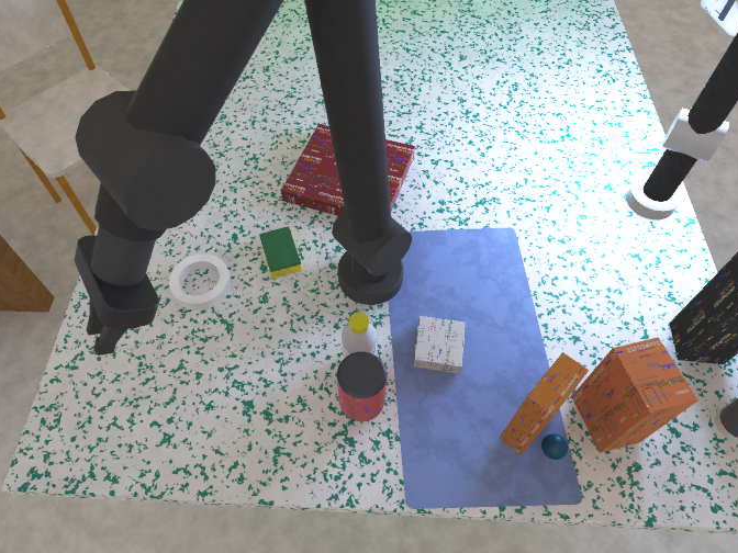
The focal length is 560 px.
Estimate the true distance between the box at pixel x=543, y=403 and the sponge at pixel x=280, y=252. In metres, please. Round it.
0.54
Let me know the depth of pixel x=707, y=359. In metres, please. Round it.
0.96
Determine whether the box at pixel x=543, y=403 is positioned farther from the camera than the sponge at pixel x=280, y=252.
No
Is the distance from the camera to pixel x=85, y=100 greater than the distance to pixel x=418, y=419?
Yes
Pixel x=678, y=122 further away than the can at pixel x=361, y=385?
Yes
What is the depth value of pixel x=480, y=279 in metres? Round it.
1.05
